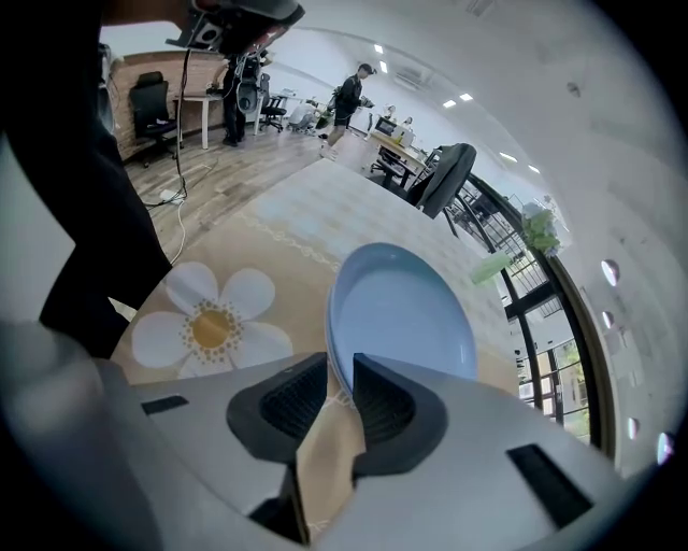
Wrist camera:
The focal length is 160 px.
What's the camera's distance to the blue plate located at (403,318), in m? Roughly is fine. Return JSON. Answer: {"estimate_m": 0.21}
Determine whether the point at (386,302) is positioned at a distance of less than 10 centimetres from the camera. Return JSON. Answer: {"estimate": false}
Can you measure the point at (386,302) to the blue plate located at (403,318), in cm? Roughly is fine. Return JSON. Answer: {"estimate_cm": 3}
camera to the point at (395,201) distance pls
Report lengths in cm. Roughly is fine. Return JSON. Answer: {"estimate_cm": 50}
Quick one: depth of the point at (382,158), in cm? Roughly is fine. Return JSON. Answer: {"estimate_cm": 283}
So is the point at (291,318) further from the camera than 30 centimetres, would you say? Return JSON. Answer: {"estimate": false}
